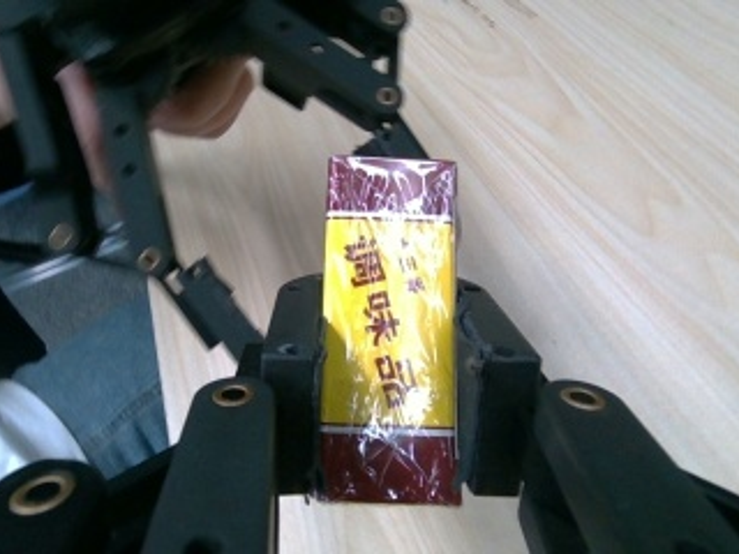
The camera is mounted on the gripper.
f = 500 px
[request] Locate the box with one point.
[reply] (391, 335)
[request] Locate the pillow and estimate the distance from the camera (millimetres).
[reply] I don't see the pillow anywhere in the frame.
